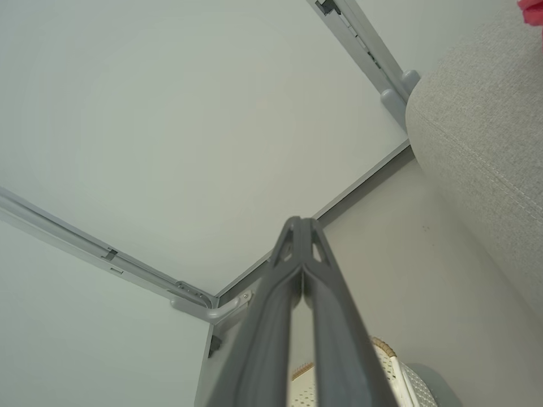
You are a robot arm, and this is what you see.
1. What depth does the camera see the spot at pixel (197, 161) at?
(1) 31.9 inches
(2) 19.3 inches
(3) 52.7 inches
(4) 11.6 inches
1
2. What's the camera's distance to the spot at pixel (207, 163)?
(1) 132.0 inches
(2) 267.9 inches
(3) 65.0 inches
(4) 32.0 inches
4
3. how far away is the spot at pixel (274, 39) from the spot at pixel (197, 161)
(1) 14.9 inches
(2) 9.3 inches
1
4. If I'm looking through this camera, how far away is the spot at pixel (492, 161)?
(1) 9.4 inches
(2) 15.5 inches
1
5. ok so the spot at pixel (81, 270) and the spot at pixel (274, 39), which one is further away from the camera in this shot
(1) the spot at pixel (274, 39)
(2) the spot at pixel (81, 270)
2
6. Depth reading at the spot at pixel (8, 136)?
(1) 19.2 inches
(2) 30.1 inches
2
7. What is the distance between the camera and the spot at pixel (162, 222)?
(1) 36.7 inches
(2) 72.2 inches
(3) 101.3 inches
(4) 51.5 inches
1
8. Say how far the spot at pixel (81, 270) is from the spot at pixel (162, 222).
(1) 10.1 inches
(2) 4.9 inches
1
